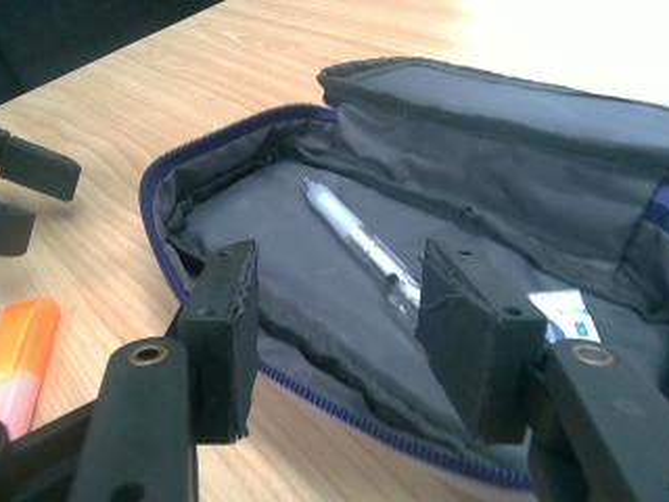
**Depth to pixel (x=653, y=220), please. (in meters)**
0.169 m or so.

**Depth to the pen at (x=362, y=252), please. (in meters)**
0.200 m or so.

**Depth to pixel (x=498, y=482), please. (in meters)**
0.106 m or so.

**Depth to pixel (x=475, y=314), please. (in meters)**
0.080 m or so.

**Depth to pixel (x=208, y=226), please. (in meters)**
0.216 m or so.

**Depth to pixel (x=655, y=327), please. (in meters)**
0.166 m or so.

